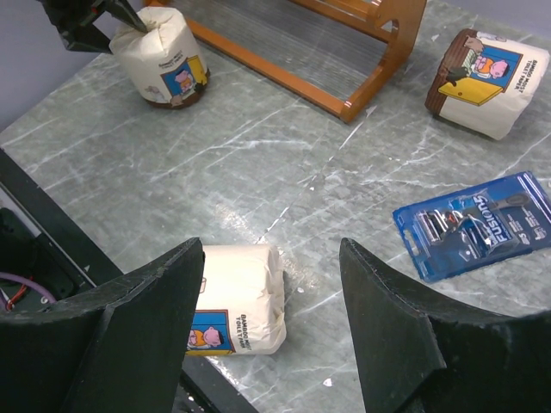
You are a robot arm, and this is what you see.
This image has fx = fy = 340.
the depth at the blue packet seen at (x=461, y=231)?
42.0 cm

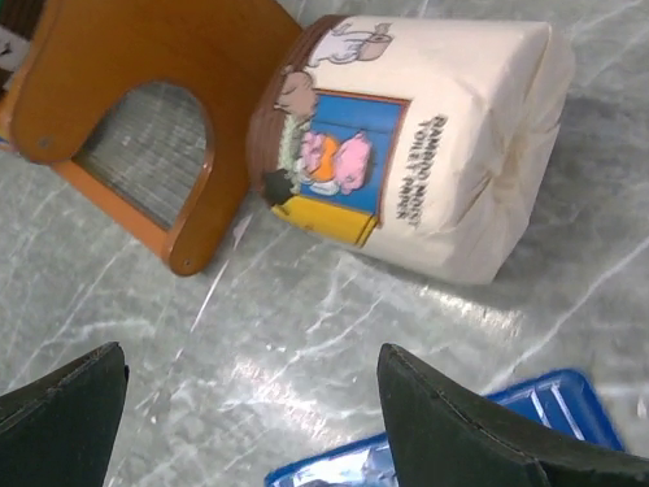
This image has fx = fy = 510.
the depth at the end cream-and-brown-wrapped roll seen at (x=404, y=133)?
19.9 cm

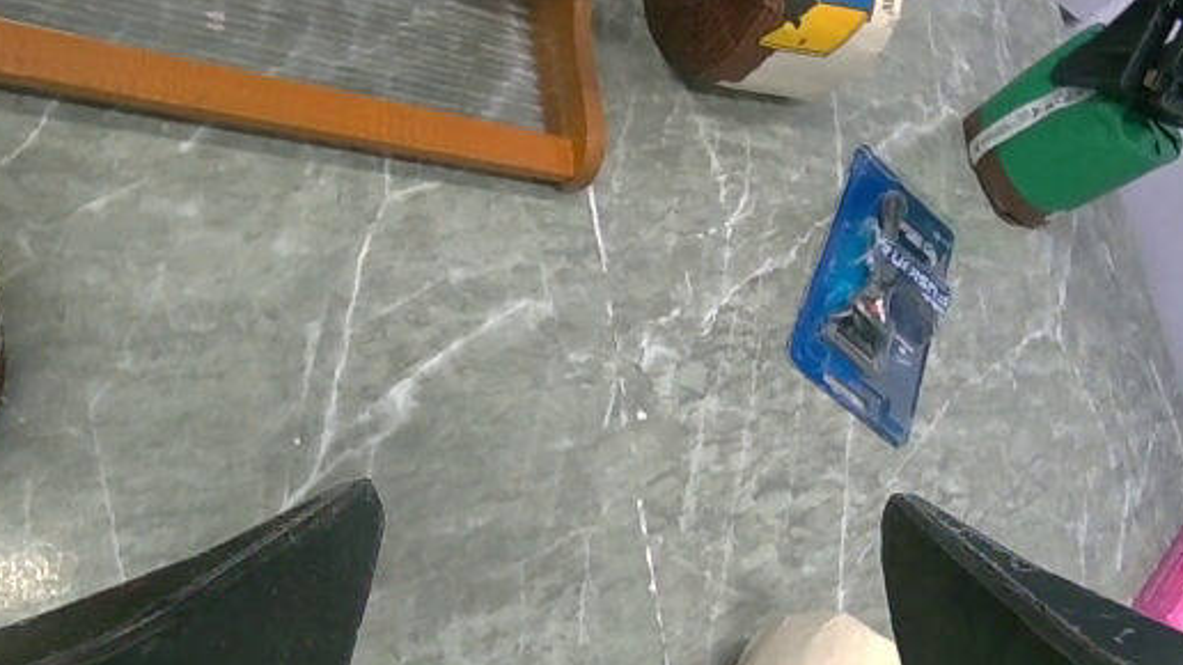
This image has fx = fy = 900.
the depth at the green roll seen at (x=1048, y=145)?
64.9 cm

